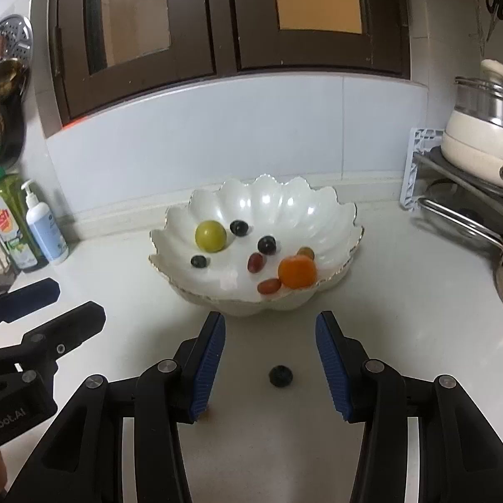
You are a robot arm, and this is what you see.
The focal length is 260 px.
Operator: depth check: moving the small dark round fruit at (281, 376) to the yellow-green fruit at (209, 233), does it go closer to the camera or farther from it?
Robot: farther
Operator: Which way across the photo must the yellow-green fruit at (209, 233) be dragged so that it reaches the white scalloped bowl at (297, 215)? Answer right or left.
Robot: right
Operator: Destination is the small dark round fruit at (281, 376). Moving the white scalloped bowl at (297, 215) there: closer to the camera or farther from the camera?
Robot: closer
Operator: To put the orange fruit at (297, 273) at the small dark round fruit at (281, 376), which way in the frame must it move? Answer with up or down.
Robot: down
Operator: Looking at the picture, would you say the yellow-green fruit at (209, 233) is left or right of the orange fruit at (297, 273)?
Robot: left
